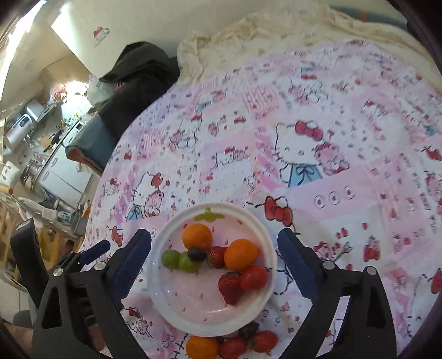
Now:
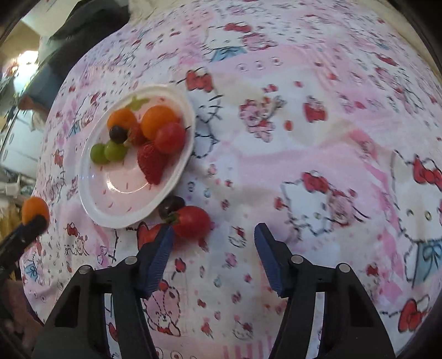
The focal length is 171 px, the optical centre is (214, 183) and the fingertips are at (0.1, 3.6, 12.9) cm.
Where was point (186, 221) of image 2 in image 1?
[262, 344]
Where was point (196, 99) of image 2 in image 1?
[275, 232]
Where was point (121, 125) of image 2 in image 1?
[200, 246]
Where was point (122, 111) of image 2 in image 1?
[200, 229]
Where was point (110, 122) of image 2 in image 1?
[187, 240]
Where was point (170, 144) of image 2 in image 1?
[255, 286]
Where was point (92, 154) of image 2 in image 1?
[164, 259]
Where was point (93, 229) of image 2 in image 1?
[161, 322]
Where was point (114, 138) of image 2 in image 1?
[191, 257]
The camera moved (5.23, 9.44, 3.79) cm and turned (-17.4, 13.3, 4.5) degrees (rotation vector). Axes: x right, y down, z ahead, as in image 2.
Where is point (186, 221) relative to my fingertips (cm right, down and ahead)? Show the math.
Match in image 1: (262, 344)
Lens distortion: too large to triangulate
Depth by eye: about 13.2 cm
Right of the camera = (x - centre x) * depth / focal length = (186 - 214) * 13.2 / 171 = -2.2 cm
Down from the camera = (y - centre y) * depth / focal length = (221 - 183) * 13.2 / 171 = 2.9 cm
From the fingertips = (right, down, depth) - fingertips = (-2.2, 2.9, 13.2) - (0.1, 3.6, 12.9) = (-2.3, -0.7, 0.3) cm
If I closed now, would that point be between the fingertips? maybe
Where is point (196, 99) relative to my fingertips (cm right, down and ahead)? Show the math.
Match in image 1: (275, 232)
Lens distortion: too large to triangulate
Depth by eye: about 18.7 cm
Right of the camera: about -2.1 cm
Down from the camera: about -10.1 cm
From the fingertips = (right, down, depth) - fingertips = (-2.1, -10.1, 18.7) - (0.1, 3.6, 12.9) = (-2.2, -13.7, 5.8) cm
If I closed now, would that point be between the fingertips? no
